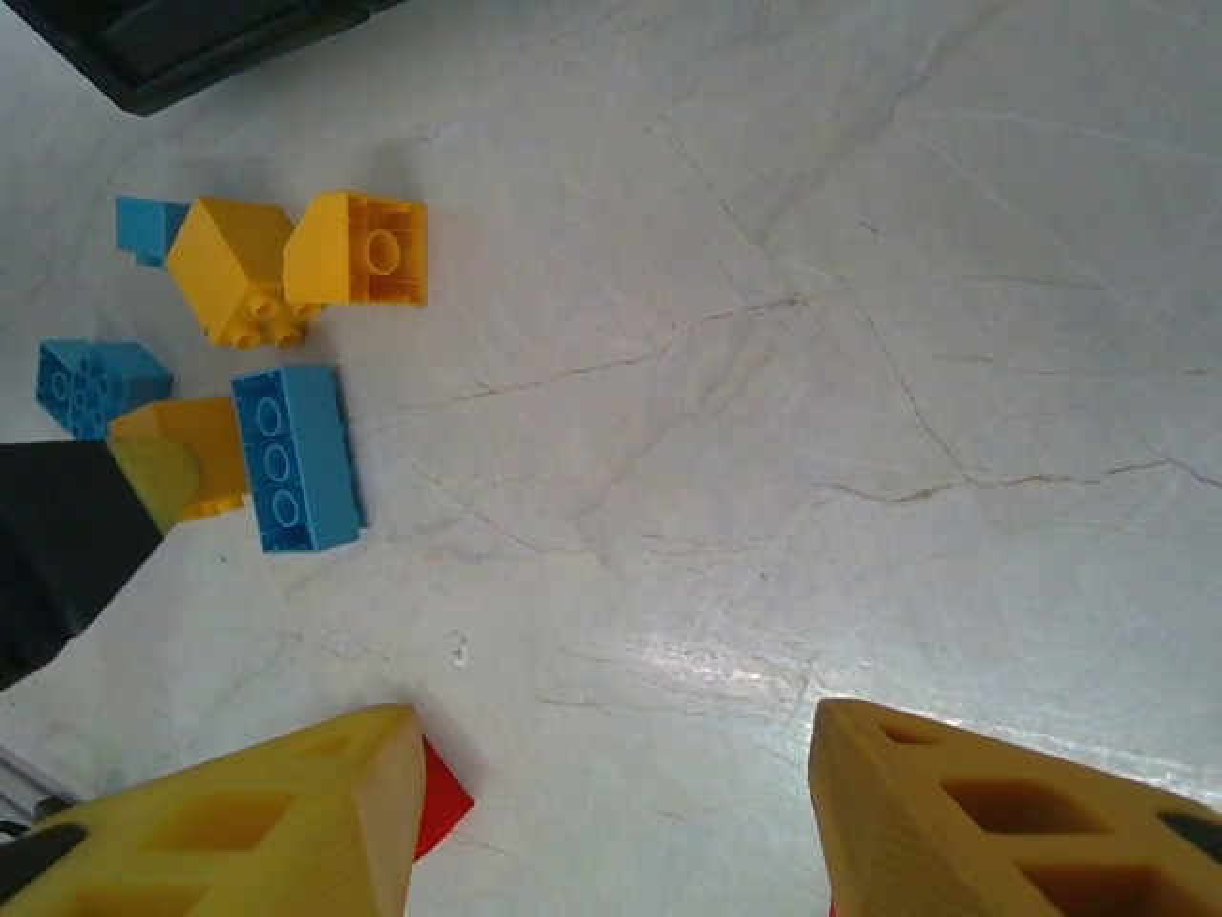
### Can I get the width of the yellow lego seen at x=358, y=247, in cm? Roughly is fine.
4 cm.

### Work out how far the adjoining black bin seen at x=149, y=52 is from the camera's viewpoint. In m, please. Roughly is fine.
0.24 m.

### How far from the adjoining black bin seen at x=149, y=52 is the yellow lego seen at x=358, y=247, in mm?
110 mm.

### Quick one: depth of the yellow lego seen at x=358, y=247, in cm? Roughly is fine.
22 cm.

